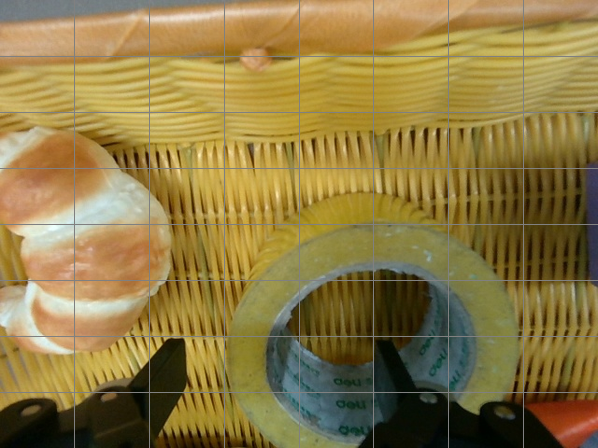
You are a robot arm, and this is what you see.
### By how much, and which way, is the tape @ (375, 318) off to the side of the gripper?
right 2in

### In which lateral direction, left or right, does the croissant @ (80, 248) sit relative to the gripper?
left

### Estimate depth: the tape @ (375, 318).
roughly 7in

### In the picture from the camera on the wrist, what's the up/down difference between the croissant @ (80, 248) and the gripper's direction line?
up 2in

